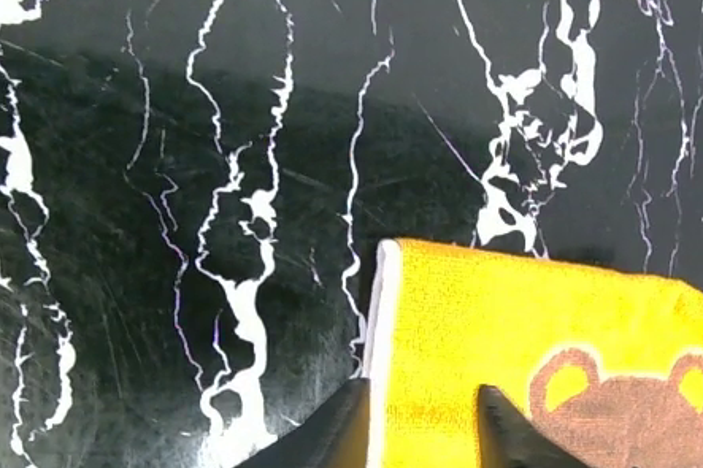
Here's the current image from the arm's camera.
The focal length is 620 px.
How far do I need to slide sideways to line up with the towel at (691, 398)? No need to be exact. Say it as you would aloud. Twelve centimetres right
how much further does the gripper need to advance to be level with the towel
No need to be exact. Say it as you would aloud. Eight centimetres
